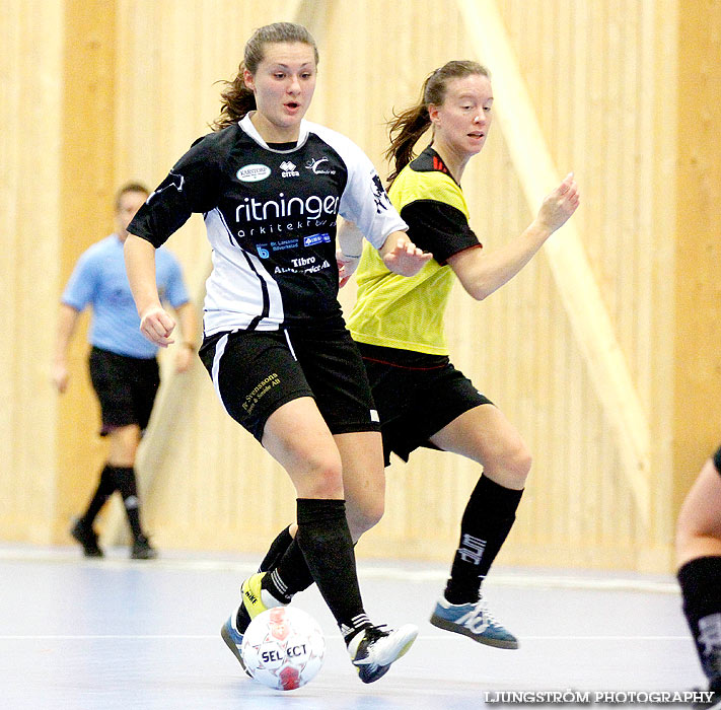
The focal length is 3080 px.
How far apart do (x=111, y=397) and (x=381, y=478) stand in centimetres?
885

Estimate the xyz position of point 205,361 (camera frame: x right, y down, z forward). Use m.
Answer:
(-0.43, 0.02, 8.57)

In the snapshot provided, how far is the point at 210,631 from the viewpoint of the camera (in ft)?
35.5

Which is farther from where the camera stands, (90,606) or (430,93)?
(90,606)

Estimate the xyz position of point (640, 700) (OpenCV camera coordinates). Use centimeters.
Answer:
(67, 82, 733)

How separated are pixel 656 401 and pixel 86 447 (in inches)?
226

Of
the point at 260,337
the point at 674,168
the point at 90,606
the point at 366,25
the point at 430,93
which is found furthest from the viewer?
the point at 366,25

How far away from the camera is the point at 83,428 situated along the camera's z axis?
2066 centimetres

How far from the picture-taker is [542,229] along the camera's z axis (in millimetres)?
8703

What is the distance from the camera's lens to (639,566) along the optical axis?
16.1 metres

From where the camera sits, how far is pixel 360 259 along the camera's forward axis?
9.80 meters

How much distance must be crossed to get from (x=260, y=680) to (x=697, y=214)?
8189 millimetres

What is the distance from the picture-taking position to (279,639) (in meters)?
8.08

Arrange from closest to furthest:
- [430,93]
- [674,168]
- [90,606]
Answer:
[430,93]
[90,606]
[674,168]

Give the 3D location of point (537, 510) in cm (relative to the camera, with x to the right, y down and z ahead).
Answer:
(98, 86, 1705)

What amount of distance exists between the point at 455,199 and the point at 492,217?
8.01 m

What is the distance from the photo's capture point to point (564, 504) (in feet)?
55.3

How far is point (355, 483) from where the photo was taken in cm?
853

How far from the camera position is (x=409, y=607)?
1262cm

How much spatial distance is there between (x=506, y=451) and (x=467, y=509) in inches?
10.7

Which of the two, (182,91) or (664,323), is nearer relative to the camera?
(664,323)

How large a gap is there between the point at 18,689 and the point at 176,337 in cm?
1181

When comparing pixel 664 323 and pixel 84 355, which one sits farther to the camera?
pixel 84 355
